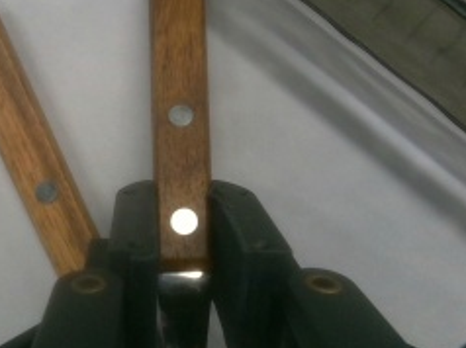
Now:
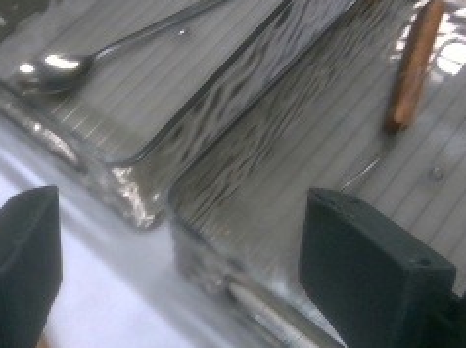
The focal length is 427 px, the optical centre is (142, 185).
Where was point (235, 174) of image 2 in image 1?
out of view
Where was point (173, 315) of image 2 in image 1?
[229, 29]
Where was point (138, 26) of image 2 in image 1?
out of view
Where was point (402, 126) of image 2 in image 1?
out of view
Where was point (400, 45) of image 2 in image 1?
out of view
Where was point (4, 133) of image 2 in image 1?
out of view
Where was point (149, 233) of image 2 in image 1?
out of view
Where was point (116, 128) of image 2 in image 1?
out of view
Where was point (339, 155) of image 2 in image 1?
out of view
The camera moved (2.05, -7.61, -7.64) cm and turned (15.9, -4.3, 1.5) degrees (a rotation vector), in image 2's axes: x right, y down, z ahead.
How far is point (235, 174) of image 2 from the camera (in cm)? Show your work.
Same point in image 1: out of view, so can't triangulate
Depth by eye ≈ 21.3 cm
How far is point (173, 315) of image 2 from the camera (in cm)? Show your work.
Same point in image 1: (229, 29)
Lens distortion: small
Without the rotation = (229, 29) rotated by (-15.9, 4.3, -1.5) degrees = (254, 150)
Disparity in y = 150 − 315 = -165 px
Pixels from centre = 150 − 185 = -35 px
Depth = (focal length × move down − pixels from centre × move ahead) / disparity = (427 × (-7.61) − (-35) × (-7.64)) / (-165) = (-3249.47 − 267.4) / (-165) = -3516.87 / (-165) = 21.3 cm
